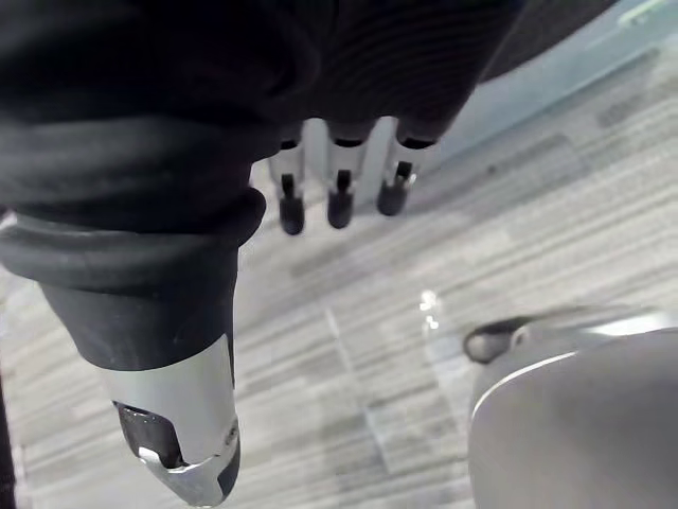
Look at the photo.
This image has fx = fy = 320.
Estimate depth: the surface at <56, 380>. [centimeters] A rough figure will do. Maybe 89 cm.
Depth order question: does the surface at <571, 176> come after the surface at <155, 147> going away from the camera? yes
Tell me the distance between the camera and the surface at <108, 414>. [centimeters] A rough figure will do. I'd estimate 79 cm.
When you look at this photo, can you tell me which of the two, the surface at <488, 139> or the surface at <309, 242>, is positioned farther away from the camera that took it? Probably the surface at <309, 242>.
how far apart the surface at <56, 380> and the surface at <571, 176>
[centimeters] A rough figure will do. roughly 129 cm
